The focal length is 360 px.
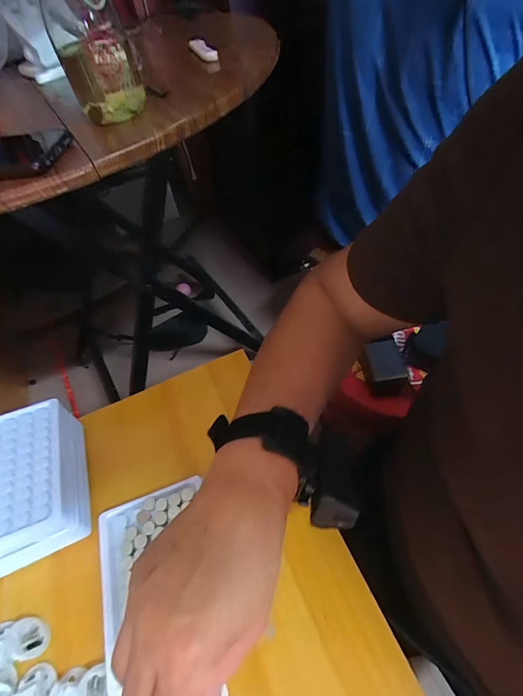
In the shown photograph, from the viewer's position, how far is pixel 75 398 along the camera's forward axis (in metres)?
1.046

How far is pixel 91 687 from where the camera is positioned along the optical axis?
26.9 centimetres

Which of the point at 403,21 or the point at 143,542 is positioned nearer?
the point at 143,542

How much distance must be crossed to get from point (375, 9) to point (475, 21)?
190mm

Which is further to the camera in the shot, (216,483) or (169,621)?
(216,483)

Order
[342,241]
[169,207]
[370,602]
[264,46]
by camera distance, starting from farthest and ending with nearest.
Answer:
[169,207] > [342,241] > [264,46] > [370,602]

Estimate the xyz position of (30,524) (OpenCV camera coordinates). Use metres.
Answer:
(-0.192, 0.147, 0.298)

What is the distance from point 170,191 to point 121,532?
1.099 meters

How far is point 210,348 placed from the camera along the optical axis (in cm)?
112.1

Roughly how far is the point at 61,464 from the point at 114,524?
2.97 inches

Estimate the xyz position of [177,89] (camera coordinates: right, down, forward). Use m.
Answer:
(-0.096, -0.296, 0.412)

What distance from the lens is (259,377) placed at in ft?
0.951

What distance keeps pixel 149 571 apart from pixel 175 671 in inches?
1.83

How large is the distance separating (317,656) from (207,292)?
1.101 meters

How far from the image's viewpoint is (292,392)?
0.289 m

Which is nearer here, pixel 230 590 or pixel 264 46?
pixel 230 590

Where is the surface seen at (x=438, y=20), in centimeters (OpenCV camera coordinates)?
(28.1, -52.1, 57.2)

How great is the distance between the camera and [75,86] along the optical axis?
376 millimetres

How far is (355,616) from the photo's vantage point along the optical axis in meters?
0.296

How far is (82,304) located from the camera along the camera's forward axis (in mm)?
1198

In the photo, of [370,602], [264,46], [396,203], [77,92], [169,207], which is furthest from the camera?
[169,207]

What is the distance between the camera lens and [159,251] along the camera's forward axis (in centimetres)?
114.4

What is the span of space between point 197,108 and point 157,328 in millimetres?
726
